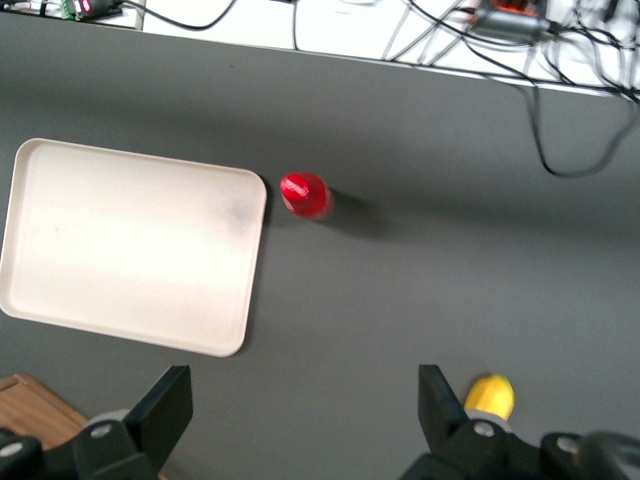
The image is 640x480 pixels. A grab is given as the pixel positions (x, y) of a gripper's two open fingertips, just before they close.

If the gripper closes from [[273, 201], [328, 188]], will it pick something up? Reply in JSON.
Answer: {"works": true}

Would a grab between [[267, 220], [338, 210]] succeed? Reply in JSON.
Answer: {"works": false, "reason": "slips"}

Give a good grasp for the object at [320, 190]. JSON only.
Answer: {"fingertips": [[301, 156], [310, 229]]}

